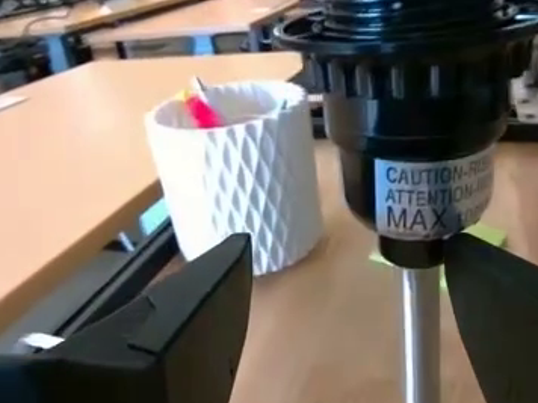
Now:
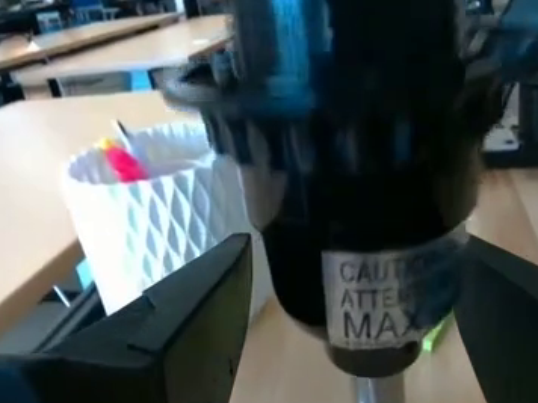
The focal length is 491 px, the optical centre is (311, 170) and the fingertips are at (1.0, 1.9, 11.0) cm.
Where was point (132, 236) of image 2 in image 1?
[207, 176]
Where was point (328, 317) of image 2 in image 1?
[377, 211]
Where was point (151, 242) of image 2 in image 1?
[223, 181]
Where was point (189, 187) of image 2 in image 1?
[258, 136]
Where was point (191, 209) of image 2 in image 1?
[258, 155]
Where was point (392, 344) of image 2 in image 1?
[422, 236]
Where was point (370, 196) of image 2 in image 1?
[407, 119]
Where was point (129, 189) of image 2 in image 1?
[207, 134]
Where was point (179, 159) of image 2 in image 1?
[247, 113]
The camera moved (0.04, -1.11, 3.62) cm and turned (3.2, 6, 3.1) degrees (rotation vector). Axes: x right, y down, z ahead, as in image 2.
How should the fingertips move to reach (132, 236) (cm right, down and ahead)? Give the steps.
Match in image 1: (207, 176)
Lens distortion: small
With the camera's turn undone = (207, 176) rotated by (-3.2, -6, -3.1) degrees = (153, 211)
Disparity in y = 211 - 236 = -25 px
Pixels from centre = 211 - 170 = 41 px
Depth = (focal length × move down - pixels from centre × move ahead) / disparity = (491 × (-1.11) - 41 × 3.62) / (-25) = (-545.01 - 148.42) / (-25) = -693.43 / (-25) = 27.7 cm
Right of the camera = (x - centre x) × depth / focal length = (132 - 311) × 27.7 / 491 = -10.1 cm
Down from the camera = (y - centre y) × depth / focal length = (236 - 170) × 27.7 / 491 = 3.7 cm
From the fingertips = (right, down, depth) - fingertips = (-10.1, 3.7, 27.7) - (1.0, 1.9, 11.0) = (-11.1, 1.8, 16.7) cm
Between the fingers? no
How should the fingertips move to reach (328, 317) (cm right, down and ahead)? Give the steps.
Match in image 1: (377, 211)
Lens distortion: small
With the camera's turn undone = (377, 211) rotated by (-3.2, -6, -3.1) degrees = (328, 236)
Disparity in y = 236 - 317 = -81 px
Pixels from centre = 236 - 170 = 66 px
Depth = (focal length × move down - pixels from centre × move ahead) / disparity = (491 × (-1.11) - 66 × 3.62) / (-81) = (-545.01 - 238.92) / (-81) = -783.93 / (-81) = 9.7 cm
Right of the camera = (x - centre x) × depth / focal length = (328 - 311) × 9.7 / 491 = 0.3 cm
Down from the camera = (y - centre y) × depth / focal length = (317 - 170) × 9.7 / 491 = 2.9 cm
From the fingertips = (right, down, depth) - fingertips = (0.3, 2.9, 9.7) - (1.0, 1.9, 11.0) = (-0.7, 1.0, -1.3) cm
Between the fingers? yes
